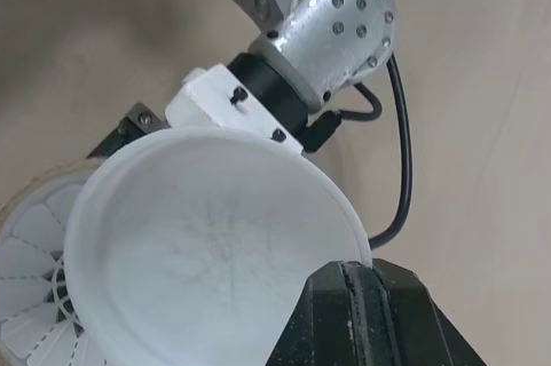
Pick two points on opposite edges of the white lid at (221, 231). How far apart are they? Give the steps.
True size ~ 6.3 cm
Endpoints: (115, 365), (287, 149)
Apparent size = sqrt((287 - 115)**2 + (365 - 149)**2) = 276 px
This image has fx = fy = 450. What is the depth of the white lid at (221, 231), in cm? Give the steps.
Distance = focal length * true size / apparent size = 450 * 6.3 / 276 = 10.3 cm
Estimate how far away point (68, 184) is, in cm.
10.9
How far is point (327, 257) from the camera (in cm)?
11.3
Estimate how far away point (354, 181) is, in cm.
31.4
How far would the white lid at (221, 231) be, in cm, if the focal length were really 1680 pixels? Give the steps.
Distance = focal length * true size / apparent size = 1680 * 6.3 / 276 = 38.3 cm
